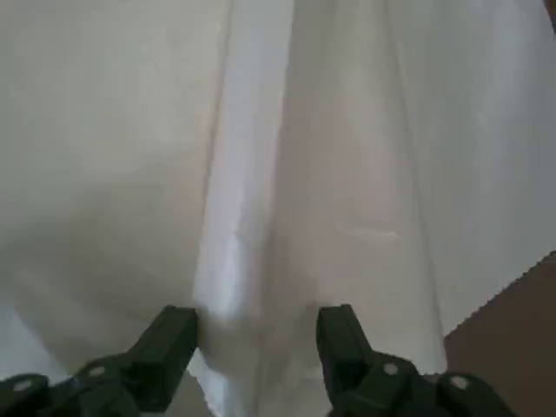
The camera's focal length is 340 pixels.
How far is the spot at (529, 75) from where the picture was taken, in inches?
8.1 in.
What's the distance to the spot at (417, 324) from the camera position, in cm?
The depth is 20.0 cm.
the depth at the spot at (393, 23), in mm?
The camera is 184 mm from the spot at (393, 23).
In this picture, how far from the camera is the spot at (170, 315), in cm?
Estimated at 13.2 cm.
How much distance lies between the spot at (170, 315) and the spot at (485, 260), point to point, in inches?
7.6 in
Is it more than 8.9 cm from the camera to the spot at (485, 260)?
Yes.
